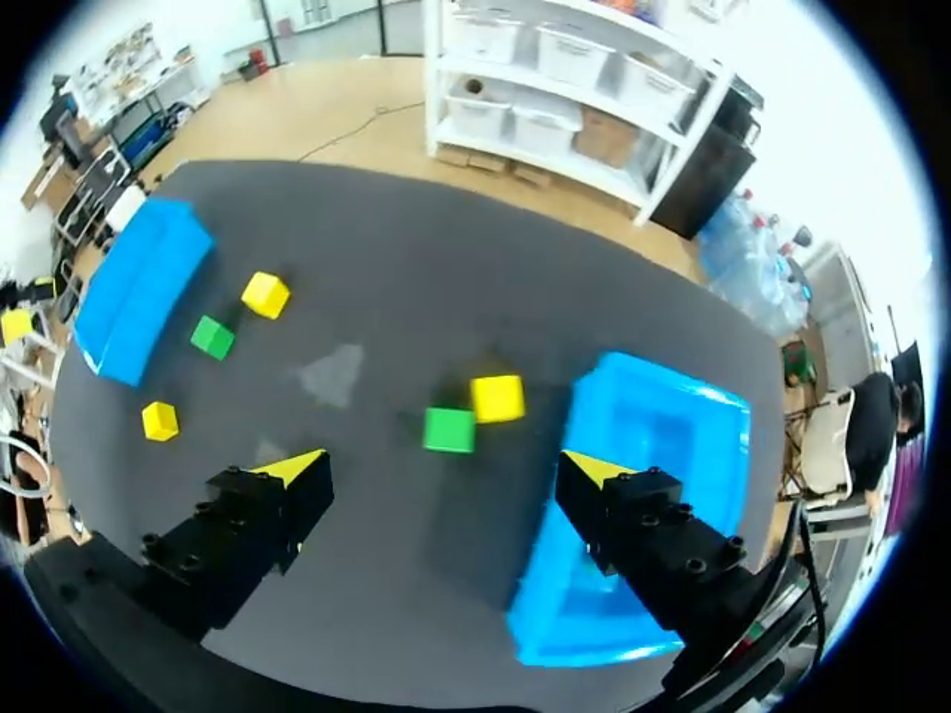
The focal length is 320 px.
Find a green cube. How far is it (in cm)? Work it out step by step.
Pixel: (450, 427)
Endpoints: (426, 428), (474, 432)
Size in the image = √((474 − 426)² + (432 − 428)²) = 48 px
Real size ≈ 3.4 cm
Distance from the camera = focal length × real size / size in the image = 320 × 3.4 / 48 = 22.7 cm
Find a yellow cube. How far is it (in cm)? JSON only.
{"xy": [265, 296], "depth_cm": 24.7}
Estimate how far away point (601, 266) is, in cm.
30.6
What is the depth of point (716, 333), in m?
0.285
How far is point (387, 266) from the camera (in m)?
0.294
